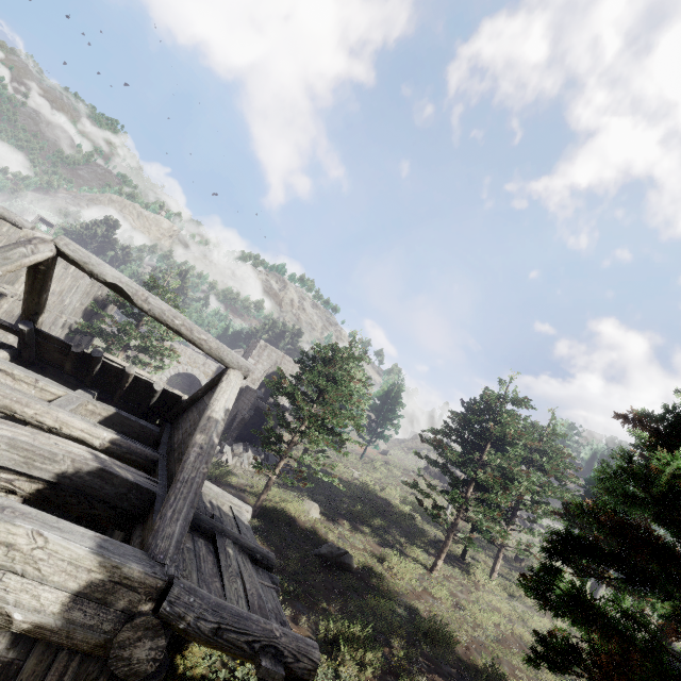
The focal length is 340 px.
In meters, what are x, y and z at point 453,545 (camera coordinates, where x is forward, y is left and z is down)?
(24.11, -8.02, 14.50)

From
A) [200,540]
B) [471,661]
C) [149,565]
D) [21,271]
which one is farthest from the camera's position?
[21,271]

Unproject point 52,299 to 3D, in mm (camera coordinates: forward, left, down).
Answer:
(17172, 14516, -2066)

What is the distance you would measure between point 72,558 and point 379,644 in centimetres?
1159

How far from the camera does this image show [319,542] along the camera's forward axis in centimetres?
1616

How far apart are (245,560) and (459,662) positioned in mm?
11484

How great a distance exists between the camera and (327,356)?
16.6 meters

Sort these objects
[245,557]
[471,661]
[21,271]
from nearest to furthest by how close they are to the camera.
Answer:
[245,557] < [471,661] < [21,271]

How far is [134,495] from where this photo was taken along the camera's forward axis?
5.67 metres

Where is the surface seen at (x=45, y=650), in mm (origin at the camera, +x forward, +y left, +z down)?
(3400, 2949, 3098)

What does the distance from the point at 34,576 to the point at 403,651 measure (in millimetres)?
12031

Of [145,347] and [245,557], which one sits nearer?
[245,557]

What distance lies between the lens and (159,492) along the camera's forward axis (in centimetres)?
585

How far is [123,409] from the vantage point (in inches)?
446

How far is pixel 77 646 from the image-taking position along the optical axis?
344 centimetres

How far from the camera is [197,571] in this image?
4.78 metres

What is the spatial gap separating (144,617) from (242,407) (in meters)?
27.3

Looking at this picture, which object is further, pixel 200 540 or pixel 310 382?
pixel 310 382

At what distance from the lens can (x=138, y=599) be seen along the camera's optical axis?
12.2ft

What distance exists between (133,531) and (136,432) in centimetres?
451

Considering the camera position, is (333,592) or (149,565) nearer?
(149,565)

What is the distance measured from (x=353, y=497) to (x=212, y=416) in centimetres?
2237

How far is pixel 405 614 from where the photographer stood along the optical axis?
13.5 metres
